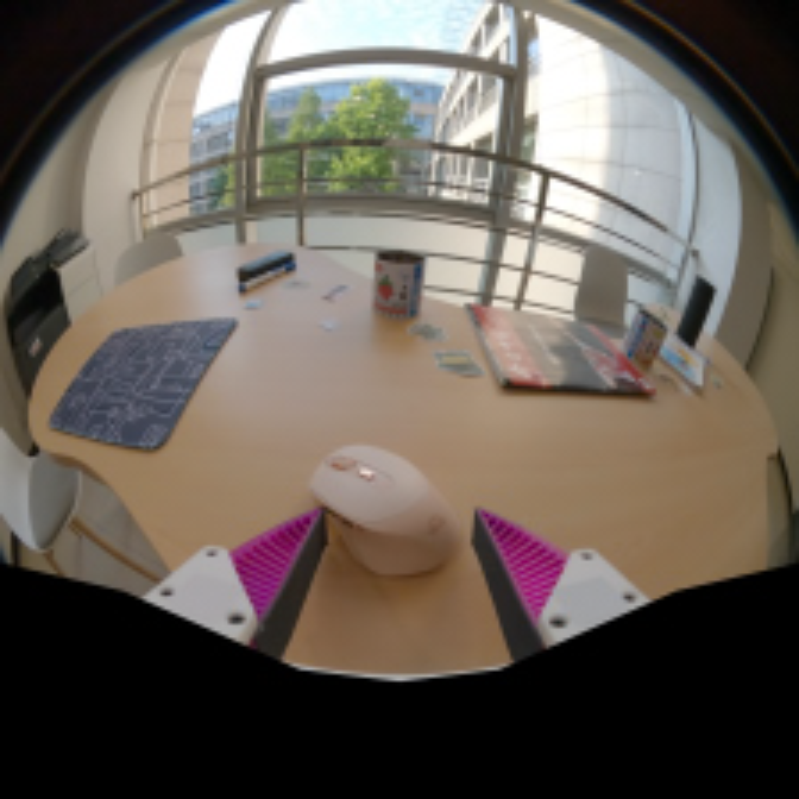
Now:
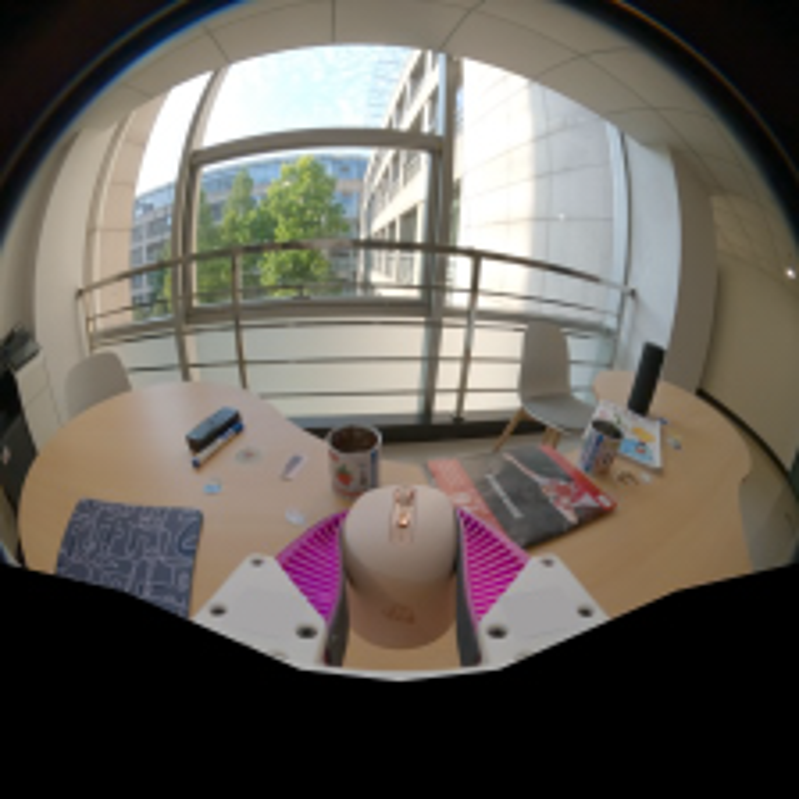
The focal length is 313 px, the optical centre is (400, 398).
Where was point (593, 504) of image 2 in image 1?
[633, 381]
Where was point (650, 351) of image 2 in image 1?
[701, 284]
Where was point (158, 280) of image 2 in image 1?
[220, 176]
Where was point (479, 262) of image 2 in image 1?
[548, 180]
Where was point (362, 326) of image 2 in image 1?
[426, 222]
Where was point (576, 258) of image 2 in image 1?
[644, 206]
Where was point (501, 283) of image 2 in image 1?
[569, 205]
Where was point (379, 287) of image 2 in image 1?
[447, 190]
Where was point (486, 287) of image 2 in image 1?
[554, 205]
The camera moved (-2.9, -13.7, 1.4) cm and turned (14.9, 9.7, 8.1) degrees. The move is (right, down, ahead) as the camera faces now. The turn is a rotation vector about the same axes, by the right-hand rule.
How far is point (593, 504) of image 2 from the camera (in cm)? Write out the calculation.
Match in image 1: (633, 381)
Lens distortion: too large to triangulate
Depth by eye ≈ 41.2 cm
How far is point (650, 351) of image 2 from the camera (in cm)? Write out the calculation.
Match in image 1: (701, 284)
Lens distortion: too large to triangulate
Depth by eye ≈ 66.8 cm
